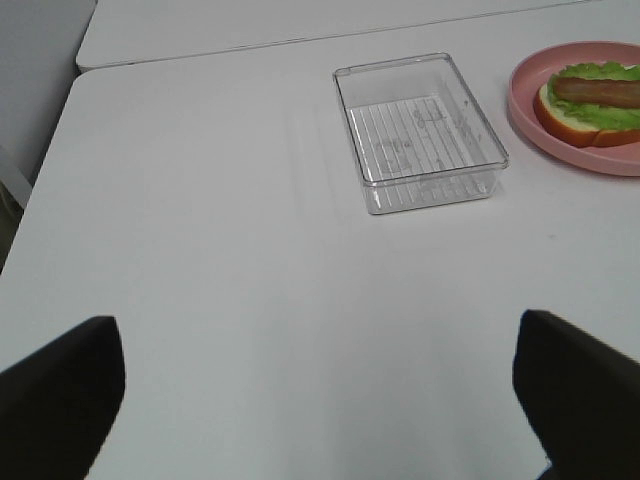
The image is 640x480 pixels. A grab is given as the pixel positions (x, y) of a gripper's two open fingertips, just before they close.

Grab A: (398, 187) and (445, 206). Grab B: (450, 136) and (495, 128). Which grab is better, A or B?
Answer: B

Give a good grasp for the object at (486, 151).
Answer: [[435, 114], [477, 92]]

